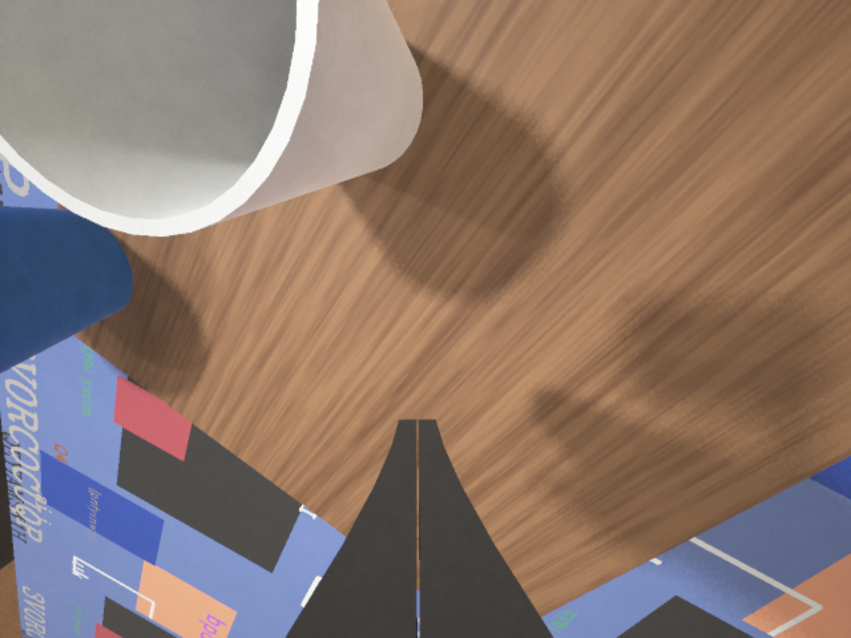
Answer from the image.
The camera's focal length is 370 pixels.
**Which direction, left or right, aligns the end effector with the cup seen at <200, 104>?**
Left

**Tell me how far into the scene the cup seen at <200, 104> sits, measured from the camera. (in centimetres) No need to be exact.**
11 cm

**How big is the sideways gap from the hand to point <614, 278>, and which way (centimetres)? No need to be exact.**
8 cm right

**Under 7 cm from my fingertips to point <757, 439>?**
No

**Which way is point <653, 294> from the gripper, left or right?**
Right

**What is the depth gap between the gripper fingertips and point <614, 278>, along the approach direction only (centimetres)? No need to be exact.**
7 cm

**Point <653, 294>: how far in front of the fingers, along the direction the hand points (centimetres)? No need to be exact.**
7 cm

